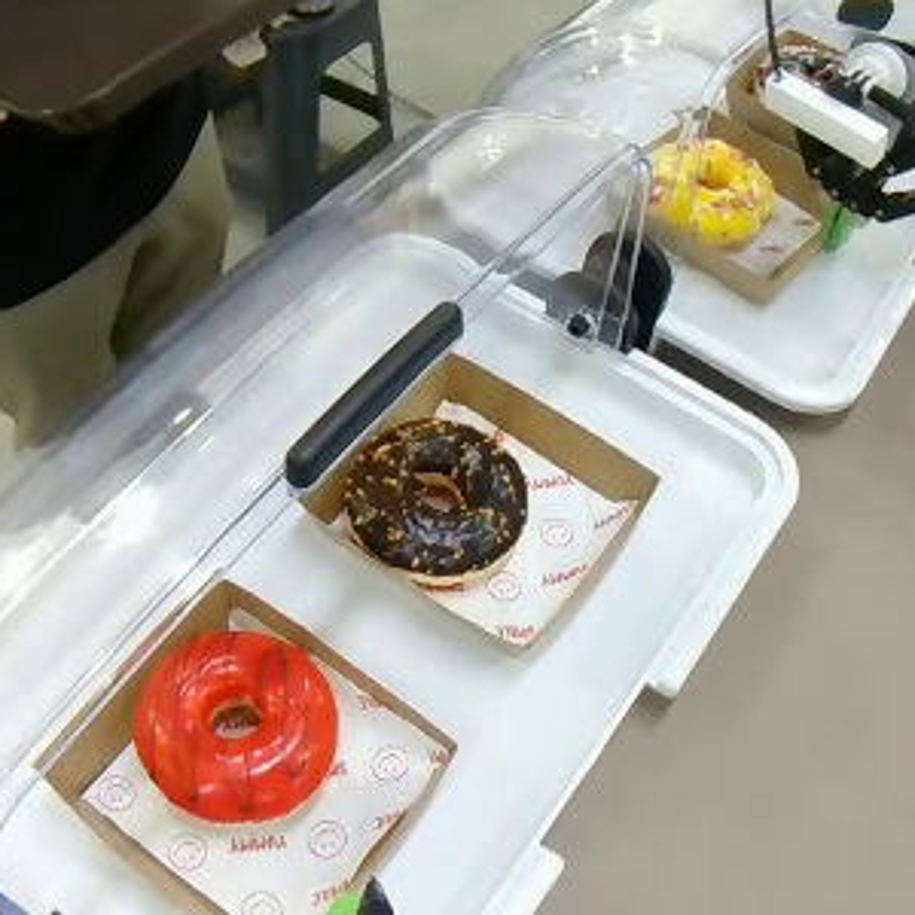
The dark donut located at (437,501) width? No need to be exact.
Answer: about 9 cm
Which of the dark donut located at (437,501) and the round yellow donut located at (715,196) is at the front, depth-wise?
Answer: the dark donut
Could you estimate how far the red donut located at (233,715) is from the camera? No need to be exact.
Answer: about 48 cm
